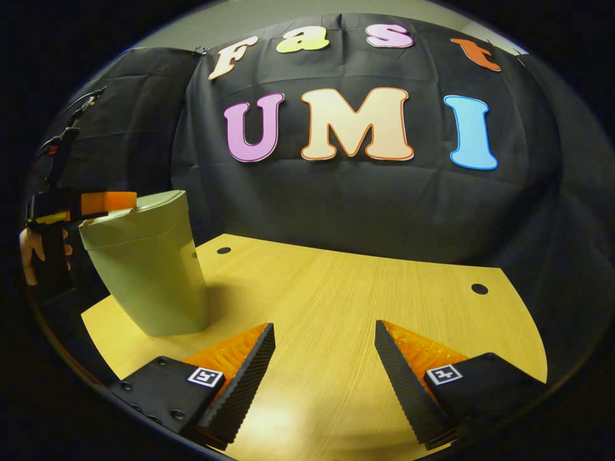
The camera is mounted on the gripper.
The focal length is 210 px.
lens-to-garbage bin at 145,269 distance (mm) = 249
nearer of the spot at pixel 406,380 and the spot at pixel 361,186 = spot at pixel 406,380
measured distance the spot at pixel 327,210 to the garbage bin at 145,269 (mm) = 555
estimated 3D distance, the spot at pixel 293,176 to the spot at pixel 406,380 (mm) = 693
